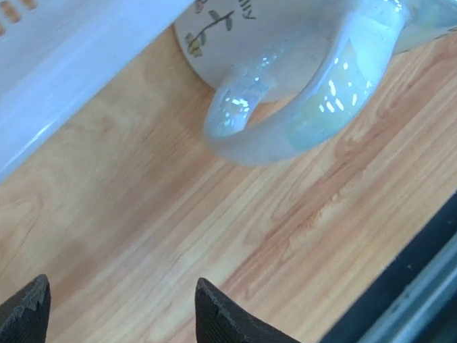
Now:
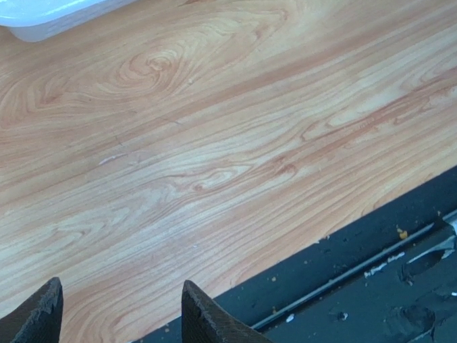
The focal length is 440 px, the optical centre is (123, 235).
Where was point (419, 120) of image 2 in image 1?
[280, 279]
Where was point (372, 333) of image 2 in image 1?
out of view
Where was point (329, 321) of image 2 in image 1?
out of view
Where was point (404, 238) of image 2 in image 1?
out of view
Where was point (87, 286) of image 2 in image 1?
out of view
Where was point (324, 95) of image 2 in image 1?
[132, 302]
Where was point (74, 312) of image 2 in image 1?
out of view
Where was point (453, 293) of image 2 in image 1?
out of view
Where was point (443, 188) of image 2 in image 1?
[329, 335]
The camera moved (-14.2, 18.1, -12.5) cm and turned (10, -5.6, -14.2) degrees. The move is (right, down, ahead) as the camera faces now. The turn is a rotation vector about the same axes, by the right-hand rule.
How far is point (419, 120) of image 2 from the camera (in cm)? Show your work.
Match in image 1: (280, 279)
Lens distortion: small
Without the rotation = (280, 279) rotated by (-10, 5.6, 14.2) degrees = (311, 408)
Shift in y = 408 - 120 = 288 px
Pixels from centre = 408 - 235 = 173 px
Depth = (focal length * move down - pixels from centre * move ahead) / shift = (440 * 18.1 - 173 * (-12.5)) / 288 = (7964 - (-2162.5)) / 288 = 10126.5 / 288 = 35.2 cm
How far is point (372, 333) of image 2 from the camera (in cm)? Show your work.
Match in image 1: out of view, so can't triangulate
Depth by eye ≈ 32.5 cm
